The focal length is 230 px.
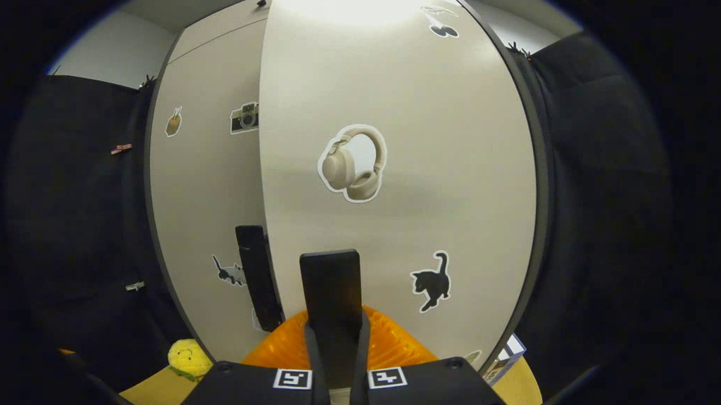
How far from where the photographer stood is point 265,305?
0.652 ft

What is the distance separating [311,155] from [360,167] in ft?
0.100

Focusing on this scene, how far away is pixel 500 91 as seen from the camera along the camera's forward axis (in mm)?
138

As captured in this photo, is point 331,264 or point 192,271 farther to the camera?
point 192,271

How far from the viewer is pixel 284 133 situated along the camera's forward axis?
0.129 m

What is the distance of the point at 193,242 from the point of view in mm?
237

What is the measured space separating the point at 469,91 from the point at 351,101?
0.091 meters

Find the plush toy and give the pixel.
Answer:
[189,360]

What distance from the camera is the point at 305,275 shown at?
0.352ft

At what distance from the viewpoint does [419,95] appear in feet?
0.437

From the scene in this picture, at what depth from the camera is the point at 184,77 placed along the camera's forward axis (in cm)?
21.1

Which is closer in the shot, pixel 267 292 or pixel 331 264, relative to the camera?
pixel 331 264

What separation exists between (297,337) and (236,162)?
0.208 m

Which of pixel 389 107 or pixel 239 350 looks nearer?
pixel 389 107

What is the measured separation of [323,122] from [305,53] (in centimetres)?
6.6

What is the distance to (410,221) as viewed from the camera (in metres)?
0.143

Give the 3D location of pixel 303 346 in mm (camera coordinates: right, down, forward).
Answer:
(-25, 79, 85)

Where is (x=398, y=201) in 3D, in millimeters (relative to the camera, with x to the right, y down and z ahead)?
(24, -1, 140)
